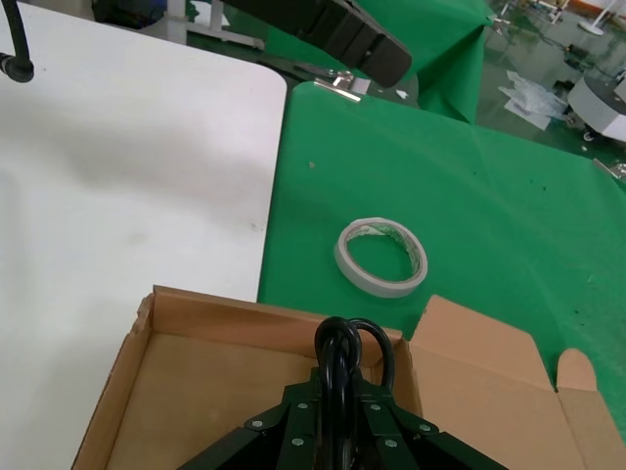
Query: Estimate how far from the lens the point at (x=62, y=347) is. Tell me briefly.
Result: Depth: 25.7 cm.
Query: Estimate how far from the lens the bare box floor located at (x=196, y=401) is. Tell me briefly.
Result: Depth: 25.3 cm.
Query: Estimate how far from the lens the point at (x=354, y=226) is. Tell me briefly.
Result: Depth: 38.9 cm.
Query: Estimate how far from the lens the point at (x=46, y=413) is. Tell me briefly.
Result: Depth: 23.1 cm.
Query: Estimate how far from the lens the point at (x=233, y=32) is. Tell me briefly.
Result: Depth: 209.1 cm.
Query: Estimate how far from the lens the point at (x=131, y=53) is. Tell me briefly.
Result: Depth: 51.0 cm.
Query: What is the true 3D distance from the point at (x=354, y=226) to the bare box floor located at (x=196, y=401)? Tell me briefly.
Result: About 21.7 cm, straight-line.
